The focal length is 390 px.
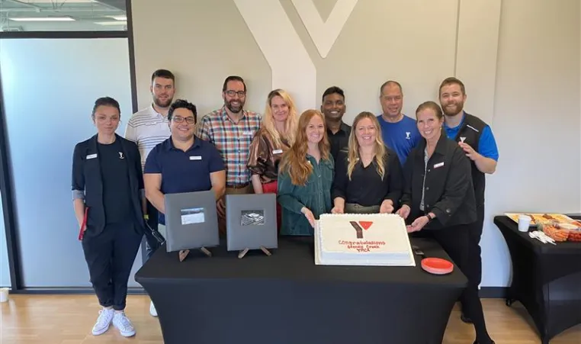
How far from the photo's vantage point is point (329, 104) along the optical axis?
9.25 ft

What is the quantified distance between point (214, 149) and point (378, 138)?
102cm

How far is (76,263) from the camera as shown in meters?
3.33

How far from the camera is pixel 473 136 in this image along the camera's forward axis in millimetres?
2611

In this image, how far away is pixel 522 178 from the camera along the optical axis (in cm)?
308

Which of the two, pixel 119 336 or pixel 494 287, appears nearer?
pixel 119 336

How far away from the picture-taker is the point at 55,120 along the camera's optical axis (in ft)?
10.3

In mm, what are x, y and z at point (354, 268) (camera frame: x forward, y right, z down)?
(1743, 288, 429)

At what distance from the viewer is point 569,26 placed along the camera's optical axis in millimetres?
2904

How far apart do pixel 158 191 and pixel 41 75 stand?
163 centimetres

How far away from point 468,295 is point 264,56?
217 centimetres

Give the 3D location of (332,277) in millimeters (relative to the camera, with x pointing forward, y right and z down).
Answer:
(1666, 178, 450)

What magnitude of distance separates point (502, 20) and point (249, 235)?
2.51m

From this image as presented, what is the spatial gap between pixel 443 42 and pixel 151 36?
223cm

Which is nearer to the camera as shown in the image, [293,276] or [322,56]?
[293,276]

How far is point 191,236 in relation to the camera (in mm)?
1832

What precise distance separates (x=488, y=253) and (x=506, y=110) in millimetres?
1149

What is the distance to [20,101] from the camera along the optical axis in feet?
10.2

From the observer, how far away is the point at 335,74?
302cm

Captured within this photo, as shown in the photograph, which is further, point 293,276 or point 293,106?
point 293,106

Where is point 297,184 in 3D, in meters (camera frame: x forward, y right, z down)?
(2.24, 0.04, 0.07)

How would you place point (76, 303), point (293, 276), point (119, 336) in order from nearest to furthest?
point (293, 276) → point (119, 336) → point (76, 303)

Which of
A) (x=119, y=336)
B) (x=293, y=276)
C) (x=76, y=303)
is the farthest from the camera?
(x=76, y=303)
